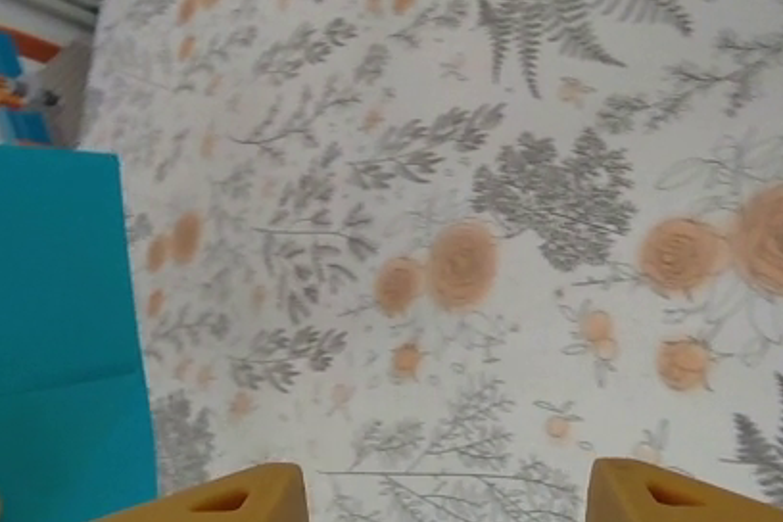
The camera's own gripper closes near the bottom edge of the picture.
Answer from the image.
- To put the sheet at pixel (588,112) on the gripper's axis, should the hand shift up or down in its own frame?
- In the gripper's own frame, the vertical direction toward the sheet at pixel (588,112) is down.
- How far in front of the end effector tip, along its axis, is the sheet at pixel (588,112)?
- Projected onto the approach axis, the distance from the fingertips to the sheet at pixel (588,112) comes to 23.8 cm.
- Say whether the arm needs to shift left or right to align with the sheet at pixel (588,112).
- Compared with the jaws, the sheet at pixel (588,112) is off to the right.
